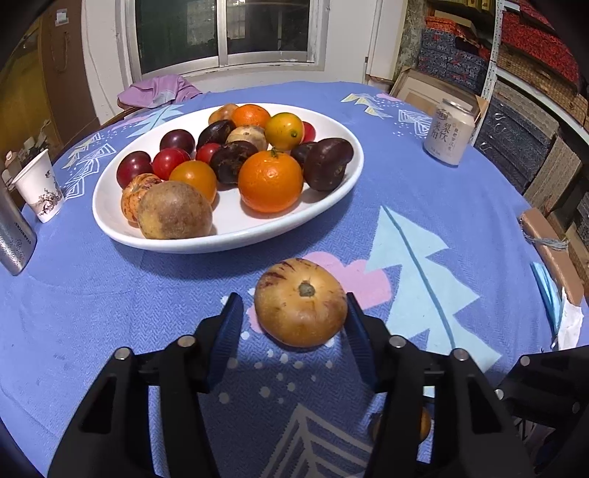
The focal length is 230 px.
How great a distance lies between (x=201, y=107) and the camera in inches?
13.57

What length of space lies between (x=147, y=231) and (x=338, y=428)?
146 millimetres

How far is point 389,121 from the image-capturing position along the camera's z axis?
34.4 cm

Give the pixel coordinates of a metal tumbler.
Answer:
[13, 235]

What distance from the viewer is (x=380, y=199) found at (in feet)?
0.64

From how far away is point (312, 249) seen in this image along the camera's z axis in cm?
15.5

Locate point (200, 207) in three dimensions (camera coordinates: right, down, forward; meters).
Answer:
(-0.049, -0.019, 0.115)

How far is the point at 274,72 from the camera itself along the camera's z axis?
101.7 cm

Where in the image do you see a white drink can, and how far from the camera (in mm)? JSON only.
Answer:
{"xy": [447, 136], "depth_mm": 229}

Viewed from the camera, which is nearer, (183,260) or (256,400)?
(256,400)

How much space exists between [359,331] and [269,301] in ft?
0.14

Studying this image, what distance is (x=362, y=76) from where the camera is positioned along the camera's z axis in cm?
112.3

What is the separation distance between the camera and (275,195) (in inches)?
5.60

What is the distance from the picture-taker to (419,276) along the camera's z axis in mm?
143

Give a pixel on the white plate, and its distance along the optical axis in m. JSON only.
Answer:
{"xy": [342, 191], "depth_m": 0.135}

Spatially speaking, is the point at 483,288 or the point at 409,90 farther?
the point at 409,90

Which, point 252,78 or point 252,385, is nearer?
point 252,385

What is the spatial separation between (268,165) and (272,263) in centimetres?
6.4

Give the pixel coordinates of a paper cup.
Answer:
(39, 188)

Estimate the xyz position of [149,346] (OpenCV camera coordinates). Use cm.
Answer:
(-8.4, 6.2, 10.5)

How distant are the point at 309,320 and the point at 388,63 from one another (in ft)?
5.41
